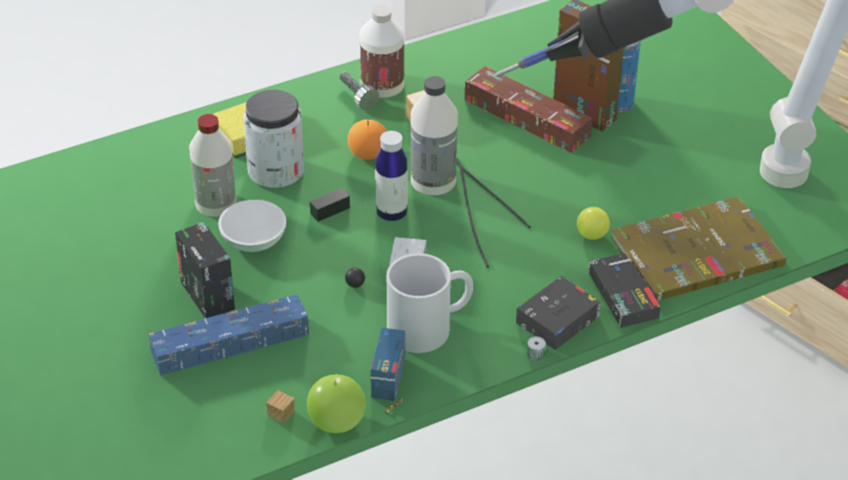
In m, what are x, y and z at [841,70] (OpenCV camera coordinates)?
(0.768, -0.312, 3.289)

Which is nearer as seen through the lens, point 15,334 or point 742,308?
point 15,334

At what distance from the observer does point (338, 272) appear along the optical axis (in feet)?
8.201

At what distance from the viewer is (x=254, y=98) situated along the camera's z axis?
2.582m

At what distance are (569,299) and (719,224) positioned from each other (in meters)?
0.283

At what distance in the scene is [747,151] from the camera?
8.857ft

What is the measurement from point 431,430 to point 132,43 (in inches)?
54.97

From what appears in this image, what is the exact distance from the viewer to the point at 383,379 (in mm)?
2297

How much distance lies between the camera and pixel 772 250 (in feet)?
8.257

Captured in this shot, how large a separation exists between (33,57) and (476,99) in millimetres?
1746

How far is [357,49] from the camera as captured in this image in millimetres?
4217

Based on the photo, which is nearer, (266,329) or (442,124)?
(266,329)

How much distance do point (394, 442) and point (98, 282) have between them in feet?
3.225

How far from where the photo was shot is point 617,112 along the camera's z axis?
107.99 inches

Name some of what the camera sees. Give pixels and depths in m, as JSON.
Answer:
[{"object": "bowl", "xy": [252, 225], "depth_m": 2.564}, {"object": "block", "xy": [330, 204], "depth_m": 2.569}]

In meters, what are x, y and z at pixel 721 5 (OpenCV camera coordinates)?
(0.395, -0.312, 2.375)

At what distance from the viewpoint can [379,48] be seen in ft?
8.944

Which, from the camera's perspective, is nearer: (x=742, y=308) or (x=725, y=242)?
(x=725, y=242)
